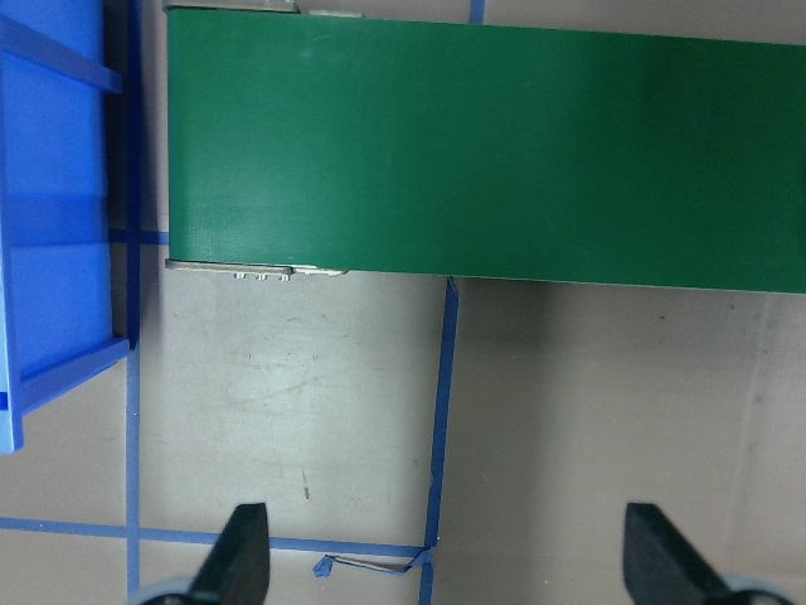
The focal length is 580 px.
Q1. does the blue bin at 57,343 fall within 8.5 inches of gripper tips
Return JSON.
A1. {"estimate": false}

